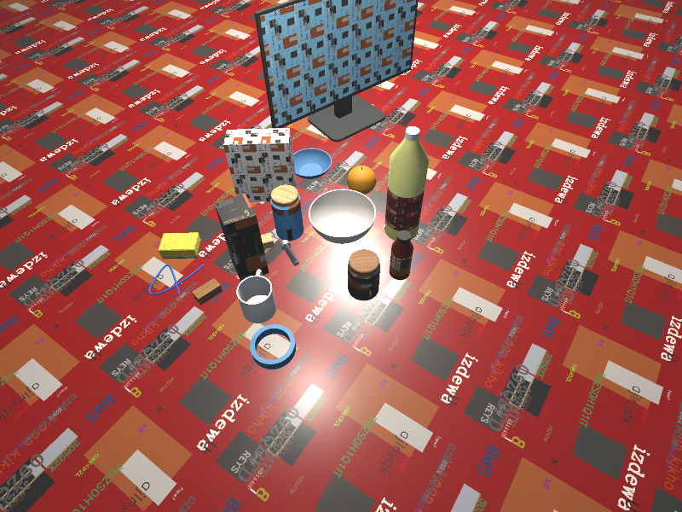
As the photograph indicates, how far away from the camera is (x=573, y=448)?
0.895m

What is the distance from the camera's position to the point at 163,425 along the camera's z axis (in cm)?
93.8

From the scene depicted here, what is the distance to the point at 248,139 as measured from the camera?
119.1 centimetres

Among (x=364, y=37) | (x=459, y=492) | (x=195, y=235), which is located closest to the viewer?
(x=459, y=492)

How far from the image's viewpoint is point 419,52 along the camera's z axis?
184.5 cm

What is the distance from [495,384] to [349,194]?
1.939 ft

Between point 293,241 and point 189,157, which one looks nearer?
point 293,241

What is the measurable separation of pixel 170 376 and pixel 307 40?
3.025ft

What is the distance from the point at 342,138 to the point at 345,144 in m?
0.023

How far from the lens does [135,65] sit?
1.824m

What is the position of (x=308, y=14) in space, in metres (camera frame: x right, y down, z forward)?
(-0.085, -0.628, 1.238)

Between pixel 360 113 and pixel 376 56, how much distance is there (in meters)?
0.182

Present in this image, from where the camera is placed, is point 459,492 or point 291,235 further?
point 291,235

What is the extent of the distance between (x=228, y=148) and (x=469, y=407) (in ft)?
2.687

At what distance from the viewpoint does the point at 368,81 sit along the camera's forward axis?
1.526m

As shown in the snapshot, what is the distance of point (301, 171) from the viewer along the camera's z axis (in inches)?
55.33

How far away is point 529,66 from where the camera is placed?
1.762 meters

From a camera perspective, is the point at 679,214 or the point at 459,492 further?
the point at 679,214

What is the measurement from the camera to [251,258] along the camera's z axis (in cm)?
110.7

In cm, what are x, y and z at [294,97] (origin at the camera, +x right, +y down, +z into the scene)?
(-13.5, -45.8, 138.0)

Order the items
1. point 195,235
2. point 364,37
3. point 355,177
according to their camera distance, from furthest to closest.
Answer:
point 364,37
point 355,177
point 195,235

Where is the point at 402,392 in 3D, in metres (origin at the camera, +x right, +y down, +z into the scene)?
(0.126, 0.278, 0.972)

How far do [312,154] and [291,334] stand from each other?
2.025 ft
